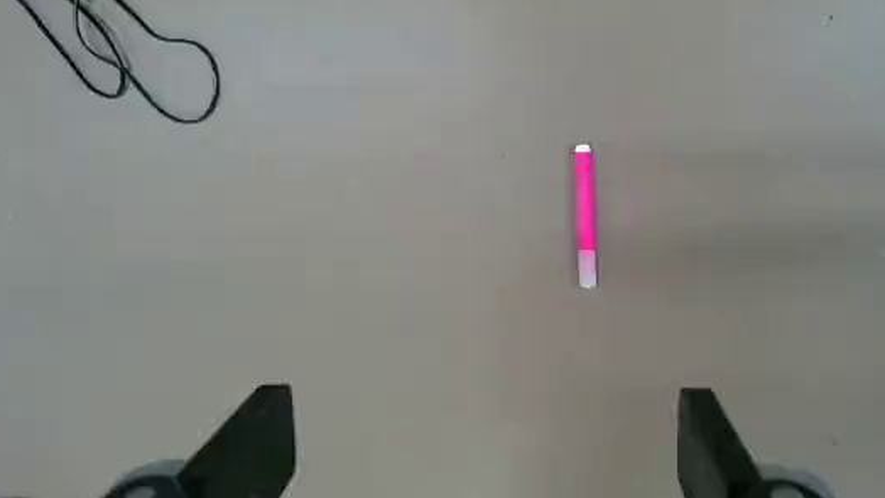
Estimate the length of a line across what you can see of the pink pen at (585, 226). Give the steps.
Real size: about 13.4 cm
Endpoints: (582, 144), (588, 287)
Apparent size = sqrt((588 - 582)^2 + (287 - 144)^2) = 143 px
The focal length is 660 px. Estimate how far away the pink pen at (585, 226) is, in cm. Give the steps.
Depth = focal length * real size / apparent size = 660 * 13.4 / 143 = 61.8 cm
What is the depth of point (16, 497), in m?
0.661
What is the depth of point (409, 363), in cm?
63.5
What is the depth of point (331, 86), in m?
0.603
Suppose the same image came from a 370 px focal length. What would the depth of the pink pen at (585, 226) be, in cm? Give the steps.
Depth = focal length * real size / apparent size = 370 * 13.4 / 143 = 34.7 cm
